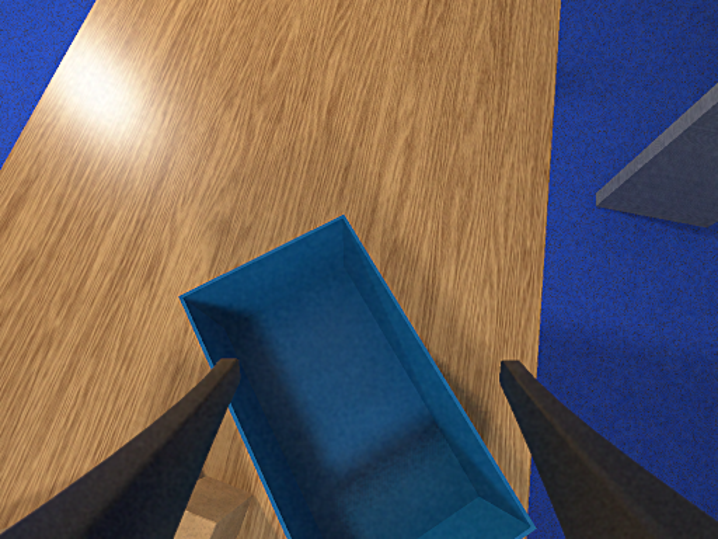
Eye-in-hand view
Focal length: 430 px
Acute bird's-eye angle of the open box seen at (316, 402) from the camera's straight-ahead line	34°
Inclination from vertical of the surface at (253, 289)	0°
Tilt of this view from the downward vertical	19°
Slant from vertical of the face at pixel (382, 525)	90°
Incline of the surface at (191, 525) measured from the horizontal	0°
